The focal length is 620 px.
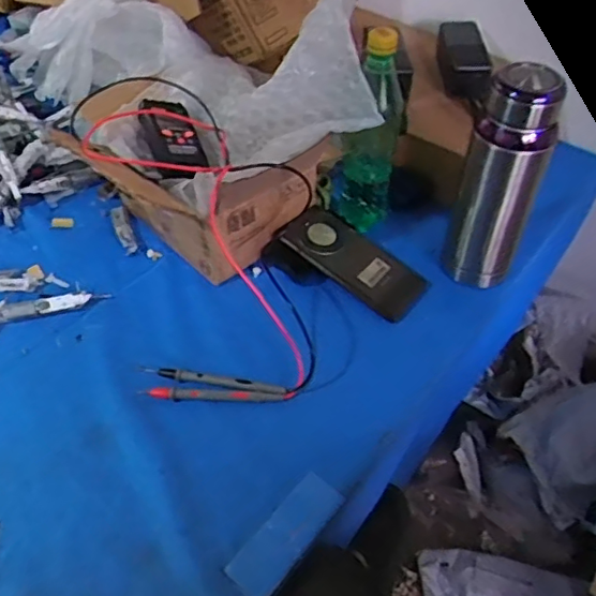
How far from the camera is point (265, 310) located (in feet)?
2.03

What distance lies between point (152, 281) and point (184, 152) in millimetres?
151

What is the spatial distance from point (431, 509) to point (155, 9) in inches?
36.19

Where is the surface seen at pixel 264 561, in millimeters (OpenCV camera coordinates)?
(-27, 214, 507)

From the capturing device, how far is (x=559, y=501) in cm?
109.7

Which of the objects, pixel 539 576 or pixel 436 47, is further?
pixel 539 576

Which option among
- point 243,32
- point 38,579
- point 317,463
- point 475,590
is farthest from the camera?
point 475,590

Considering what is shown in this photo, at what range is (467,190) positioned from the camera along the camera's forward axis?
0.67 metres

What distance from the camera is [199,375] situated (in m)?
0.61

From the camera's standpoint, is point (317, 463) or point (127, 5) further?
point (127, 5)

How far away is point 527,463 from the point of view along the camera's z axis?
3.642ft

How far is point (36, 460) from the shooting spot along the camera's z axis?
558 millimetres

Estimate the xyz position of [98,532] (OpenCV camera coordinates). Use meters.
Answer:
(-0.166, 0.195, 0.519)

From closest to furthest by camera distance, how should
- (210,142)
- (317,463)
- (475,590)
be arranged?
(317,463) < (210,142) < (475,590)

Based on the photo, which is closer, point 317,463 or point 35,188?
point 317,463

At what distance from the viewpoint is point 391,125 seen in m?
0.68

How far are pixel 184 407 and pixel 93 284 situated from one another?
0.684ft

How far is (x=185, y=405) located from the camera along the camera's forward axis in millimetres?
590

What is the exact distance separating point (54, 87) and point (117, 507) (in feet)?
1.91

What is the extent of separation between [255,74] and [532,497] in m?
0.84

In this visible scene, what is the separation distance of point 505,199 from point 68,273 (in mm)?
487

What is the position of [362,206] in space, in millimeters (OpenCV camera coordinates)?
(78, -110, 748)

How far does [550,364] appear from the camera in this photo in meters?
1.08
